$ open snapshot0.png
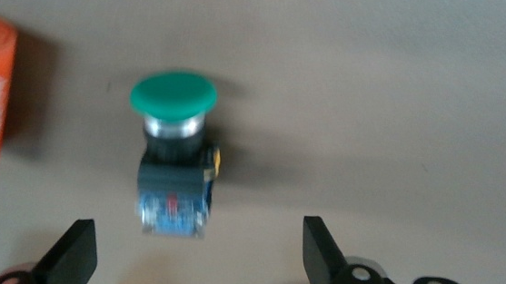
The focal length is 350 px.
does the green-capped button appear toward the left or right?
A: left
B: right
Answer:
A
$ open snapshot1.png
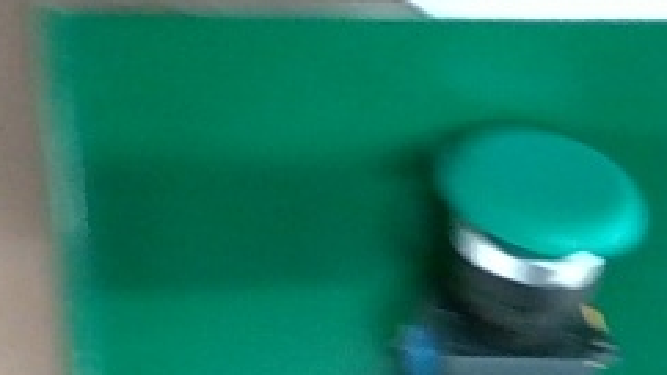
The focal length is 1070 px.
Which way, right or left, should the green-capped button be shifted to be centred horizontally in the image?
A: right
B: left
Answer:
B
